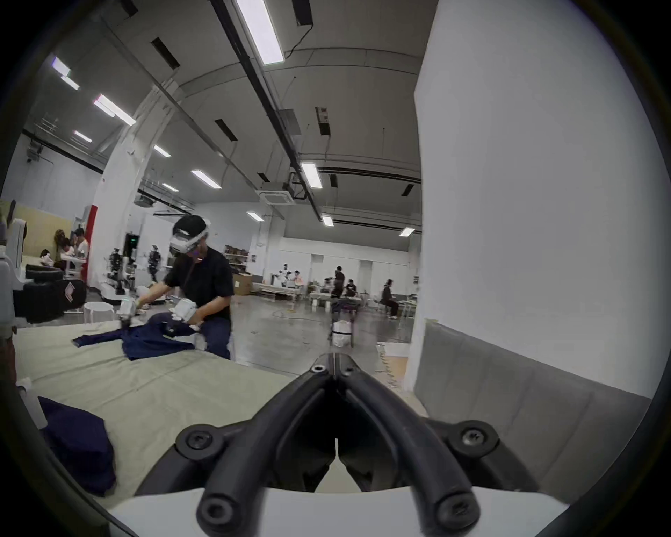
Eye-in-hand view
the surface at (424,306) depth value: 1211 millimeters
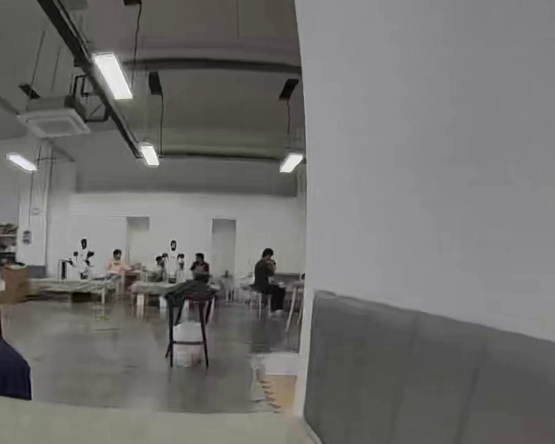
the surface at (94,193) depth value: 7883 millimeters
